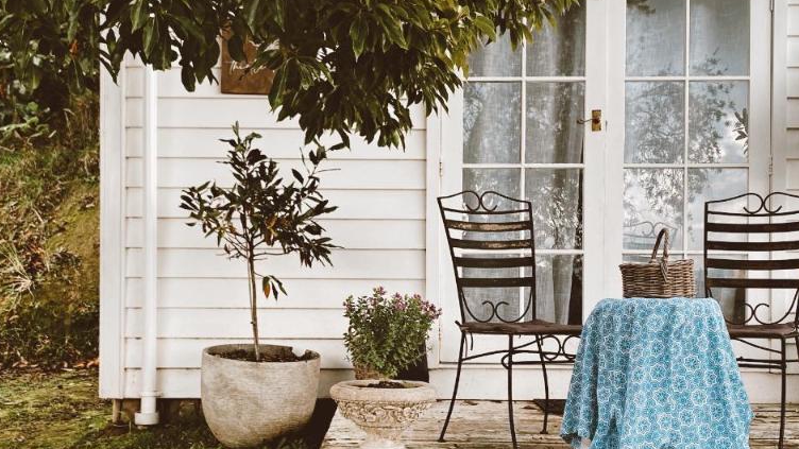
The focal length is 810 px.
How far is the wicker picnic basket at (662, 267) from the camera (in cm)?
292.0
